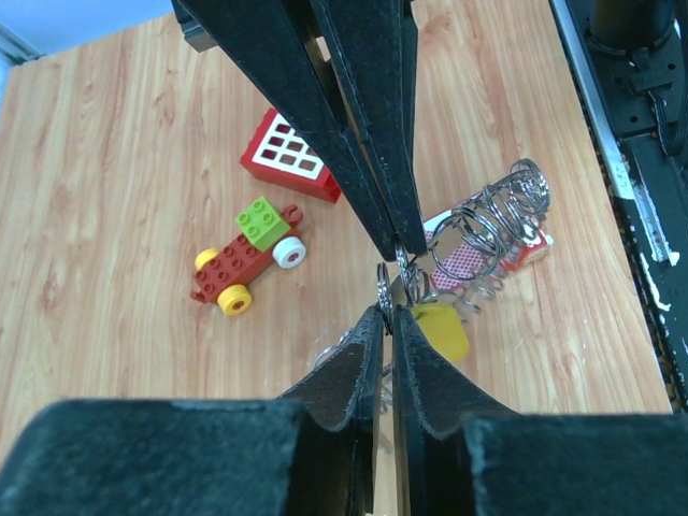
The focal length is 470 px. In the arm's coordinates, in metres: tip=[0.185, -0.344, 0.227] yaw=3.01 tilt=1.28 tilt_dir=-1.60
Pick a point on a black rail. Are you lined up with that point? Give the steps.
Black rail: pixel (681, 215)
Where the gripper would land if lowered vertically: (479, 389)
Offset right in the picture ≈ 0.155 m
Offset up in the picture ≈ 0.121 m
Picture right, in the arm's axes = (cos(yaw), sin(yaw)) = (cos(3.01), sin(3.01)) = (-0.991, 0.131)
Picture up, in the arm's axes = (-sin(yaw), cos(yaw)) = (-0.131, -0.991)
Move = offset right × picture right + offset up × picture up = 0.155 × (-0.991, 0.131) + 0.121 × (-0.131, -0.991) = (-0.169, -0.100) m
Goal = tip + move = (0.185, -0.344) + (-0.169, -0.100) = (0.016, -0.444) m
Distance to move = √((-0.169)² + (-0.100)²) = 0.196 m
Lined up (within 0.02 m)? 0.196 ≥ 0.02, so no
